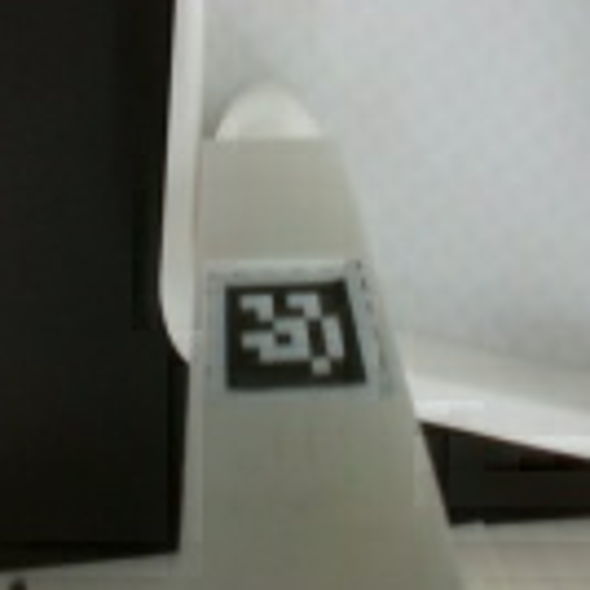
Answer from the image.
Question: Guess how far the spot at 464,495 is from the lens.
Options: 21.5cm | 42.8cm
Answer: 21.5cm

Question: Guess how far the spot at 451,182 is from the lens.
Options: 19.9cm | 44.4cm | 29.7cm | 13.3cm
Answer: 19.9cm

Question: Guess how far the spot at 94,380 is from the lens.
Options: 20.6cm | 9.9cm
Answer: 20.6cm

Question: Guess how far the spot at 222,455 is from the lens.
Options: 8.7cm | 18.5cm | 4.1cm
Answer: 8.7cm

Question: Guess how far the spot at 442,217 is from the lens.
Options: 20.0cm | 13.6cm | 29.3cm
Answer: 20.0cm

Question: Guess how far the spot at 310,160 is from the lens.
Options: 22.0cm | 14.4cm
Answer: 14.4cm

